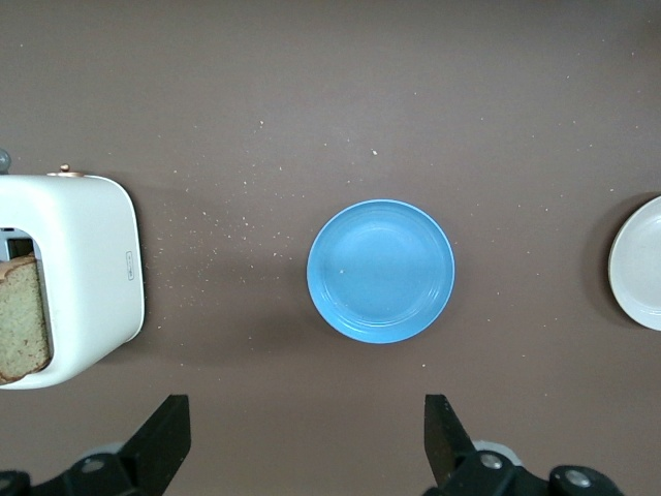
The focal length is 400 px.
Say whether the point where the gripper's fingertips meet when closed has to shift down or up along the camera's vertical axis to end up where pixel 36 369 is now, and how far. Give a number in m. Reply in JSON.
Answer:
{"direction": "down", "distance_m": 0.055}

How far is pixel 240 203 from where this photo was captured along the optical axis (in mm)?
546

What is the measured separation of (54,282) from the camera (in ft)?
1.30

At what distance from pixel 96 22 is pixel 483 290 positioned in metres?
0.63

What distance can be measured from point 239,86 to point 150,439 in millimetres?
493

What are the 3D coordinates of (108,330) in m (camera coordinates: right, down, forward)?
(-0.266, 0.092, 0.469)

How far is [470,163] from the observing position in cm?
53.9

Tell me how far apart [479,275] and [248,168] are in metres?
0.35

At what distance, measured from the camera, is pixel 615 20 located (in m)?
0.51

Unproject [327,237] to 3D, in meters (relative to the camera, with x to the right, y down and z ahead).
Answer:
(-0.008, -0.020, 0.539)

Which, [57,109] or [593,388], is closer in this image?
[57,109]

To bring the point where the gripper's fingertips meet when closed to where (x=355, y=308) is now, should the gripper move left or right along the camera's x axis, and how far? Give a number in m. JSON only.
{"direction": "right", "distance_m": 0.041}

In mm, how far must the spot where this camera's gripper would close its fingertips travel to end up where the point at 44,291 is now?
366

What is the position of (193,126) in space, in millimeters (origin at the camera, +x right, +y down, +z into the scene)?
(-186, -167, 530)

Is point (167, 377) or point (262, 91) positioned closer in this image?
point (262, 91)

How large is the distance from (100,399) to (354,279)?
1.375ft

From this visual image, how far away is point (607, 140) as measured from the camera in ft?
1.75

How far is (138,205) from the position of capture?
1.789 feet

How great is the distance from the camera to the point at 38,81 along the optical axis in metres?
0.52

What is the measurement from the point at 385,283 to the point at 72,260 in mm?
373

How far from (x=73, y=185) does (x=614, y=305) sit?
72.0cm

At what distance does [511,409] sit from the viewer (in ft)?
1.96

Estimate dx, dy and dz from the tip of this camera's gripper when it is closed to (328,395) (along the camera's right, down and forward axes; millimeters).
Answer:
(3, 149, 428)

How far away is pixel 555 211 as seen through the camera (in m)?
0.55
